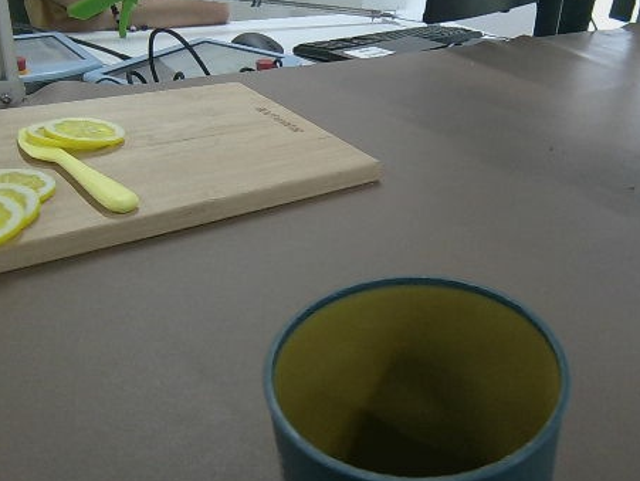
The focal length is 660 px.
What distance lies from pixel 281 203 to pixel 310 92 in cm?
28.4

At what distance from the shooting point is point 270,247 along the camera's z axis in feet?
1.422

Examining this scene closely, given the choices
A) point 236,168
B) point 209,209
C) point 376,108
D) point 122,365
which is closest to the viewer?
point 122,365

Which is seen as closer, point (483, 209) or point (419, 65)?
point (483, 209)

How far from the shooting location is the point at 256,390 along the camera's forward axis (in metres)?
0.317

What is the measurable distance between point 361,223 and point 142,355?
0.624 feet

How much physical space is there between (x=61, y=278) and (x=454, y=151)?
36.1 centimetres

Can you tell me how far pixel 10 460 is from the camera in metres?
0.277

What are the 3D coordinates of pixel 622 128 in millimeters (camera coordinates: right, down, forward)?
(330, -122, 694)

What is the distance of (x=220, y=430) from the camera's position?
0.295 meters

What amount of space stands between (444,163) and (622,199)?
0.152m

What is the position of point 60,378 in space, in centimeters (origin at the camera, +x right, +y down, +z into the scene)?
(-12.0, 6.4, 32.0)

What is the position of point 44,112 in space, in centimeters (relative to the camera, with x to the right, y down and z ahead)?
(-23.3, -10.9, 57.8)

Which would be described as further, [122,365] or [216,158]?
[216,158]

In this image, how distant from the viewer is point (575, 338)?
0.362 meters

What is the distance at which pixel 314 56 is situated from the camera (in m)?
1.254

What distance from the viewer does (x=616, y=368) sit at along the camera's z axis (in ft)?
1.119

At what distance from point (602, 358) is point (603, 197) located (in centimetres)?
22.6

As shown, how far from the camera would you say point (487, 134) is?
0.653m

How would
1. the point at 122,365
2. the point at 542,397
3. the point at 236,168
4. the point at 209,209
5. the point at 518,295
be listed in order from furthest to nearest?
the point at 236,168, the point at 209,209, the point at 518,295, the point at 122,365, the point at 542,397

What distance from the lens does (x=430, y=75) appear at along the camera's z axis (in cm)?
83.5

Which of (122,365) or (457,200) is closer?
(122,365)

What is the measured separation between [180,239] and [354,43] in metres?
0.964
